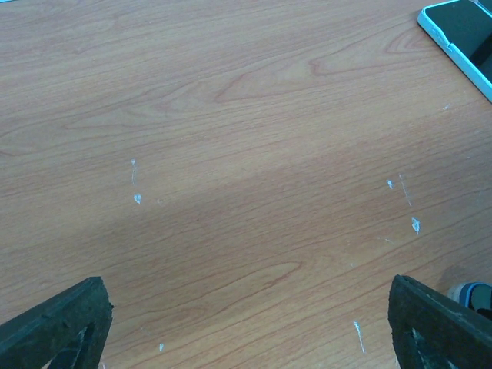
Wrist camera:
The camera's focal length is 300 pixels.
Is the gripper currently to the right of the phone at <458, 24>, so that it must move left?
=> No.
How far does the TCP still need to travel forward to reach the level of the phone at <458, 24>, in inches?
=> 12.1
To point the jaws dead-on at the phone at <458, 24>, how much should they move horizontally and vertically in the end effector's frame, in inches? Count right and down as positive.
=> (9.2, -3.7)
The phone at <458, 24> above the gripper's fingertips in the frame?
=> Yes.
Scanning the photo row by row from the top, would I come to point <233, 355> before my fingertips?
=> No.
